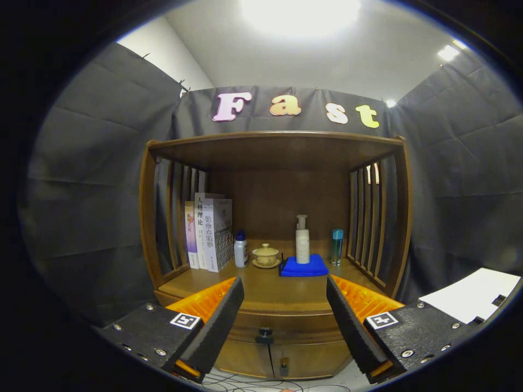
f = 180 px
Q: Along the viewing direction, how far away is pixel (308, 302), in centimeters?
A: 29.9 cm
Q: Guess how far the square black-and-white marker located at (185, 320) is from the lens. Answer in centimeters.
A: 6.3 cm
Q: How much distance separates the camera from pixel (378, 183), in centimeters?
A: 38.4 cm
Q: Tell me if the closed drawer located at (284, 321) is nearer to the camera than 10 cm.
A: No
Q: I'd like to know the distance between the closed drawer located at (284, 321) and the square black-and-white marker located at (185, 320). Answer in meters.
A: 0.291 m
